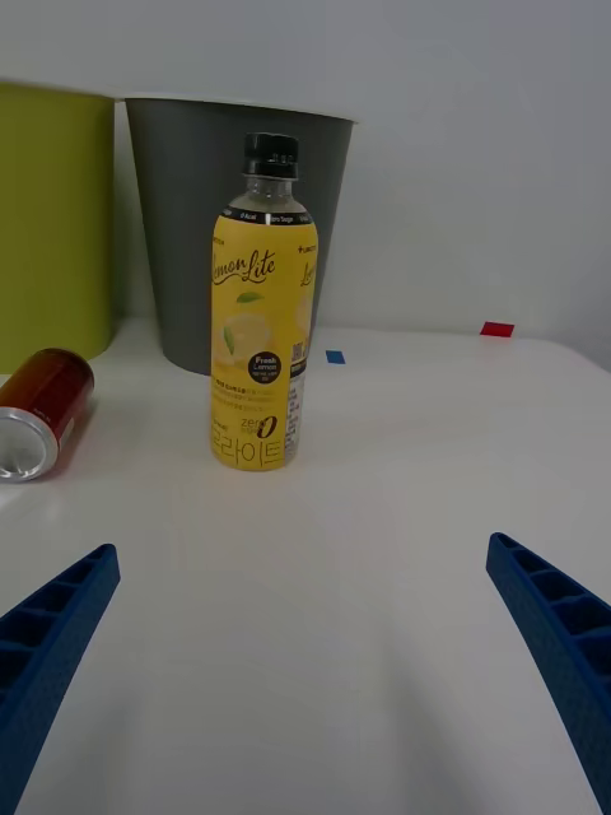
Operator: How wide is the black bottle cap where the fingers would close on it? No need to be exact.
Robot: About 3 cm.
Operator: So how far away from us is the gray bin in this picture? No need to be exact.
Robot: About 38 cm.
